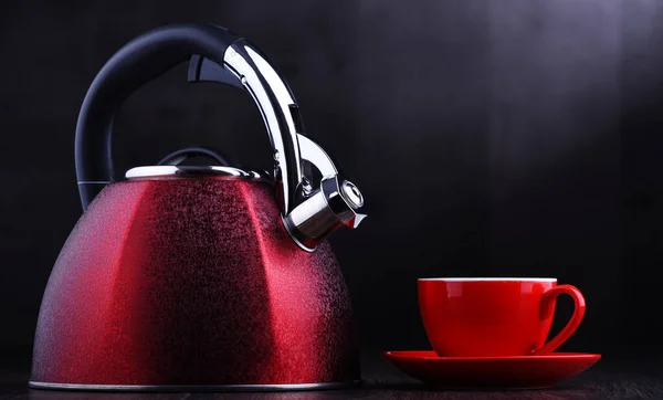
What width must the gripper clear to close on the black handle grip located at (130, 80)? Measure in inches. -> 1.1 inches
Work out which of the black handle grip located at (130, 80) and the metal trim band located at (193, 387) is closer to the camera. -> the metal trim band
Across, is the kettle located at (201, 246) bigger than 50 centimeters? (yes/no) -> no
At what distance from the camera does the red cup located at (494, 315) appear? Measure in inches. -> 43.2 inches
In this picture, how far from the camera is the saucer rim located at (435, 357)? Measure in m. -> 1.096 meters
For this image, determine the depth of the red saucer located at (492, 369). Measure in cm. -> 104.4 centimeters
